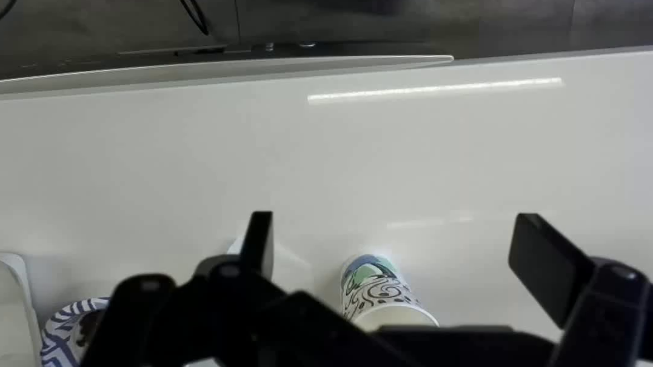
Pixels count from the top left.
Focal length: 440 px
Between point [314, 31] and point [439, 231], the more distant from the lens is point [314, 31].
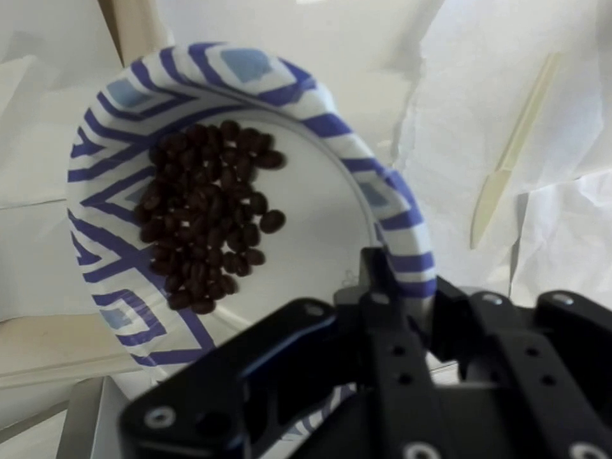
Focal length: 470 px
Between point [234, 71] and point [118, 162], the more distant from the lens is point [118, 162].
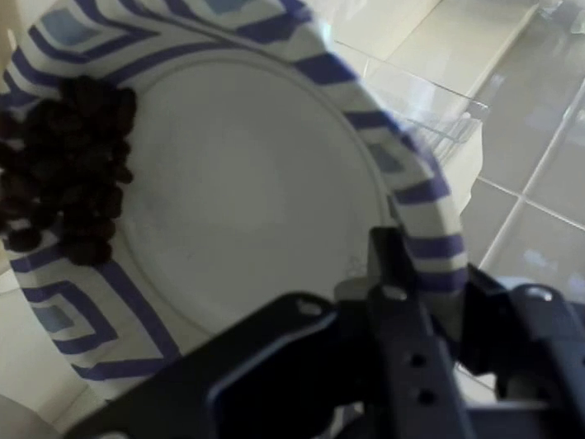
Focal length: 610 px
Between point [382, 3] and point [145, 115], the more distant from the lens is point [382, 3].
